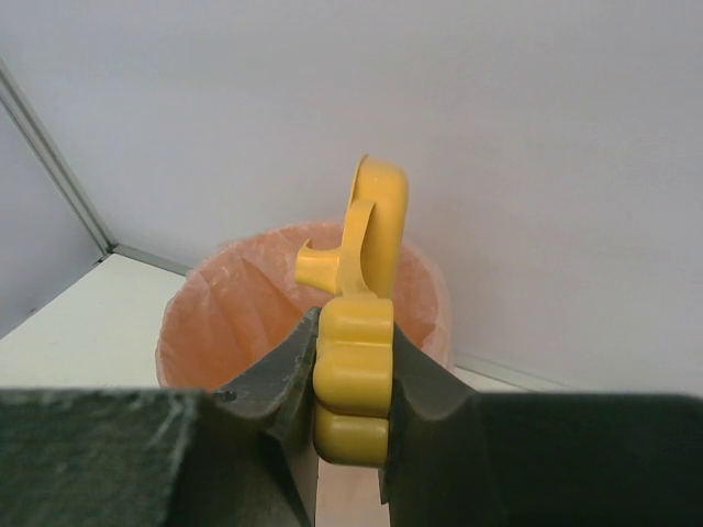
Input: Need to know the nearer one: the surface at (138, 74) or the surface at (233, 396).
1. the surface at (233, 396)
2. the surface at (138, 74)
Output: 1
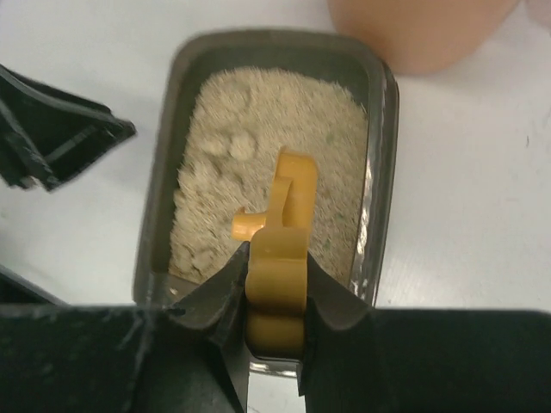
Input: Need to know the nearer one: the surface at (134, 117) or the surface at (295, 399).
1. the surface at (295, 399)
2. the surface at (134, 117)
Output: 1
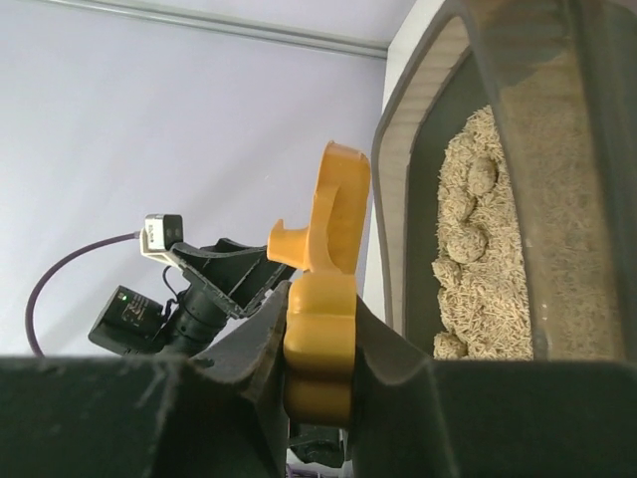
Input: Need to know the nearer one: the surface at (554, 247) or the surface at (456, 186).
1. the surface at (554, 247)
2. the surface at (456, 186)
Output: 1
